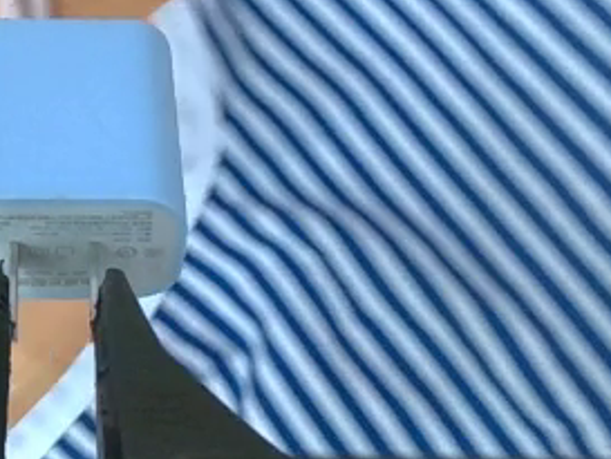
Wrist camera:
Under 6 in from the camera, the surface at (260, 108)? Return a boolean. false
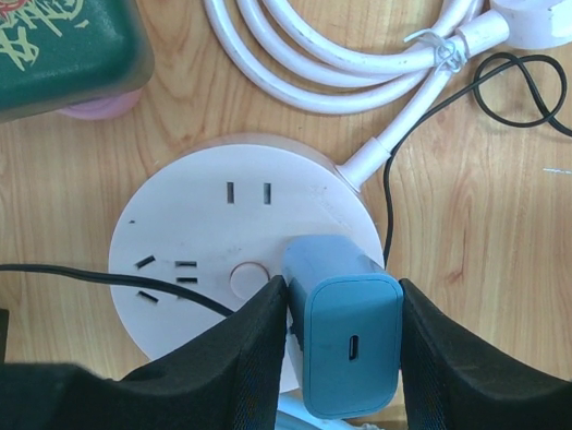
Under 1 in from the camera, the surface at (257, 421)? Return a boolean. false
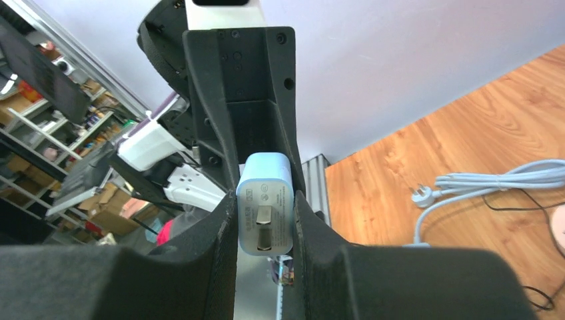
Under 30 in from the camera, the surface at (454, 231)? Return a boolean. true
